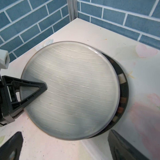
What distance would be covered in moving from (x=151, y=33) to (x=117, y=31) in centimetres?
10.5

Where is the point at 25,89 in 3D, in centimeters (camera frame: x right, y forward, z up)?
(-11.0, 16.6, -1.7)

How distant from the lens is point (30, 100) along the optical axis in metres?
0.152

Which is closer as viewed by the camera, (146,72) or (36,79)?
(36,79)

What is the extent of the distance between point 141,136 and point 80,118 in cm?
11.4

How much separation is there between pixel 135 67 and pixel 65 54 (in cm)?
18.6

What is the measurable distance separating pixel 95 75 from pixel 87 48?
0.068 metres

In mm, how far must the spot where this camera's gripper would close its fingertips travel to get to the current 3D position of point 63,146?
112

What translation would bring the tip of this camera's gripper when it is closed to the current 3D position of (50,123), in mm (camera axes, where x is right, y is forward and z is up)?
(-39, 72, -23)

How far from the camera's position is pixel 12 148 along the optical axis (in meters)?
0.066

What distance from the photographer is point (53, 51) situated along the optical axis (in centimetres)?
21.9

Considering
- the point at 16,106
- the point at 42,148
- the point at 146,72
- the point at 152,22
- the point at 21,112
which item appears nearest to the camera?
the point at 16,106

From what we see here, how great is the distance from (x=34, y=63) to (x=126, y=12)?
0.322 m

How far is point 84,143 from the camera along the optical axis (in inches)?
6.97

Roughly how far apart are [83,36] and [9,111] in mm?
334

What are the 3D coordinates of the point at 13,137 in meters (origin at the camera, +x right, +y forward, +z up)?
(-0.061, 0.071, -0.050)

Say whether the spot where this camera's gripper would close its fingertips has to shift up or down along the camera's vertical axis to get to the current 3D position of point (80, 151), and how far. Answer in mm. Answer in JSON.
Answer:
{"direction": "down", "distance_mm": 74}

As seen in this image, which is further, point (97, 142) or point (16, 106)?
point (97, 142)

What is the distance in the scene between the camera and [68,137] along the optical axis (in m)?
0.154

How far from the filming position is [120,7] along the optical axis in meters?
0.326

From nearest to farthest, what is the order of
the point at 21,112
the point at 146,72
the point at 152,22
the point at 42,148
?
1. the point at 21,112
2. the point at 42,148
3. the point at 146,72
4. the point at 152,22

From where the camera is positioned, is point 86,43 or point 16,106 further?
point 86,43

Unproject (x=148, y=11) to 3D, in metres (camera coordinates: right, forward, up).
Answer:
(0.177, 0.286, 0.172)

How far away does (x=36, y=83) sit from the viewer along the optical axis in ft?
0.580

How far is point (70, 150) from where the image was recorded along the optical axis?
17.1cm

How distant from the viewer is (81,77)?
217mm

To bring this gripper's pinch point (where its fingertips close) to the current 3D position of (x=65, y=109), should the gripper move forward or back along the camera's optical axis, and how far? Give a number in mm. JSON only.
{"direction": "forward", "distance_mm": 92}
